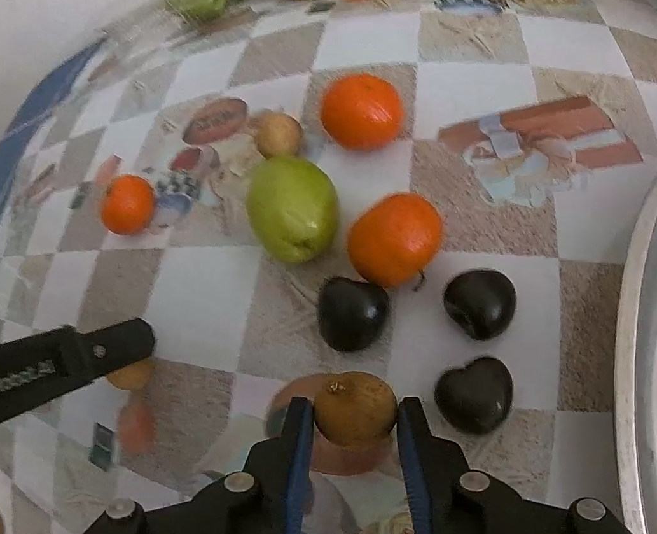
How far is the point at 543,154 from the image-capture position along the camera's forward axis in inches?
6.26

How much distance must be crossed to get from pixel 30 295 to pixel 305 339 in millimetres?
251

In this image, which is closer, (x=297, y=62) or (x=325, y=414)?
(x=325, y=414)

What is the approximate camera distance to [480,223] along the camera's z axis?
157 millimetres

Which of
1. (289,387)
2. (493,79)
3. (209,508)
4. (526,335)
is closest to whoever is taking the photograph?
(209,508)

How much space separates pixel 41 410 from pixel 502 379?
10.87 inches

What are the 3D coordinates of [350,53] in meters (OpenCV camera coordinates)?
(0.012, -0.138, 0.225)

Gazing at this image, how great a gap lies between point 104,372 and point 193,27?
35.5cm

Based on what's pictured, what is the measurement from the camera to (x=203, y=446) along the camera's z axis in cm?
15.5

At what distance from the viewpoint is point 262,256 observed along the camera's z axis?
7.28 inches

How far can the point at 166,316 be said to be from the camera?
191mm

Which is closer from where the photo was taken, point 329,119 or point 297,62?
point 329,119

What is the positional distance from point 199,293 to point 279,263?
4.6 cm

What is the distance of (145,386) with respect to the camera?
178mm

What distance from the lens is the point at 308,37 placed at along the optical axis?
0.247 m

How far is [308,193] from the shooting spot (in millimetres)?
151

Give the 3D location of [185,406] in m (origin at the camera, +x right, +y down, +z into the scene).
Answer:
(-0.068, 0.064, 0.166)

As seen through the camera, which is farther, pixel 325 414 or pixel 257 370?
pixel 257 370

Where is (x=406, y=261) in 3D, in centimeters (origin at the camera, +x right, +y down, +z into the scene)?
(2.7, -0.2, 13.3)

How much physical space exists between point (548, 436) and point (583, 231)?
0.283ft

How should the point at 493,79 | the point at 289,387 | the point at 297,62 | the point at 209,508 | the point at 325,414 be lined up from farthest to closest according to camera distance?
1. the point at 297,62
2. the point at 493,79
3. the point at 289,387
4. the point at 325,414
5. the point at 209,508

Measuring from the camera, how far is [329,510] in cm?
12.8

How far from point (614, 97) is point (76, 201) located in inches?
15.04
